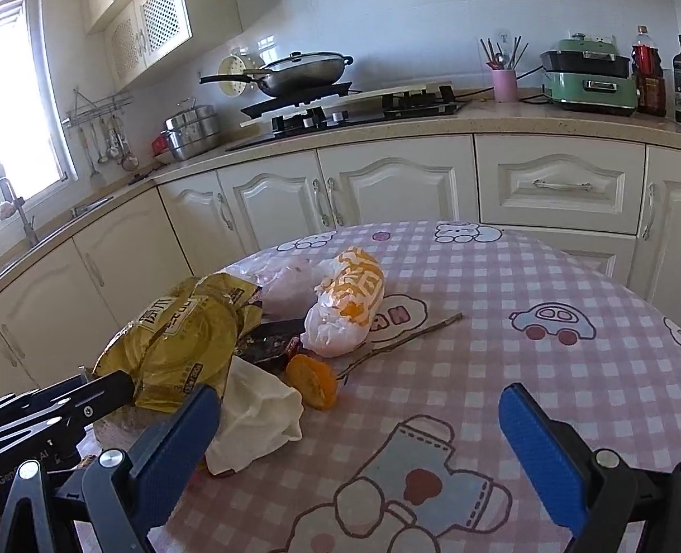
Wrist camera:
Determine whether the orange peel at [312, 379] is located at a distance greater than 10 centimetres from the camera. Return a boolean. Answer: True
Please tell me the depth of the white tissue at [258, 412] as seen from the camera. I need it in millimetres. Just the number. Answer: 178
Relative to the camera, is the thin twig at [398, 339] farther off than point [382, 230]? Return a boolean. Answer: False
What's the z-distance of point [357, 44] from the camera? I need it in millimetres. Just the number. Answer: 1148
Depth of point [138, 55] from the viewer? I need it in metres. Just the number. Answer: 1.257
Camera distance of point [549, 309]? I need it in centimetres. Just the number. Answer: 23.8
